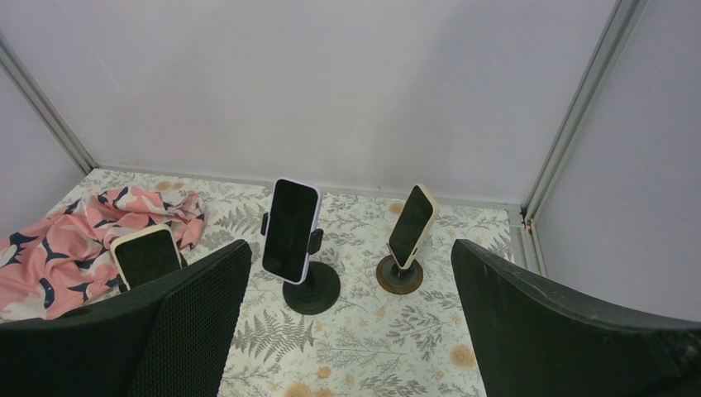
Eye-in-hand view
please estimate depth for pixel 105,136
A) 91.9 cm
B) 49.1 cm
A
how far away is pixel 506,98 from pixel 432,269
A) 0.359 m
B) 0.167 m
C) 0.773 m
A
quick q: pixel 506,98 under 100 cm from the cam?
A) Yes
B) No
A
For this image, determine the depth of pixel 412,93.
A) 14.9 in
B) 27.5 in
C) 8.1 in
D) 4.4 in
B
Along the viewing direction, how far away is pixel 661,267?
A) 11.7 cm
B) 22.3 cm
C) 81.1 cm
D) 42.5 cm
D
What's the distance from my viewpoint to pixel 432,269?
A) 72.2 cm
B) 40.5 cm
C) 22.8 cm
A
